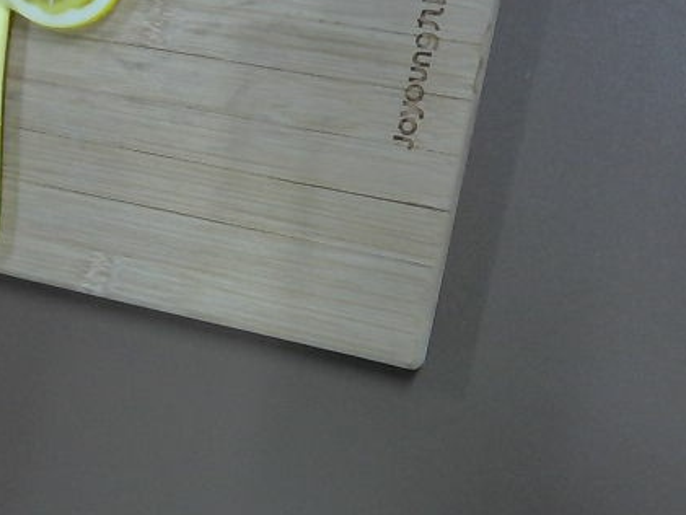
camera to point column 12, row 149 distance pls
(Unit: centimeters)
It's roughly 34.3cm from the lens.
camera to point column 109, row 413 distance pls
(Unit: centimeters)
It's roughly 34.0cm from the lens.
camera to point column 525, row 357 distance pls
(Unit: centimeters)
It's roughly 29.8cm from the lens.
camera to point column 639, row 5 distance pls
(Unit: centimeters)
It's roughly 29.5cm from the lens.
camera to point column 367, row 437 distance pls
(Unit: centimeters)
It's roughly 31.1cm from the lens.
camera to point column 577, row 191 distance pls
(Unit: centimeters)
It's roughly 29.7cm from the lens.
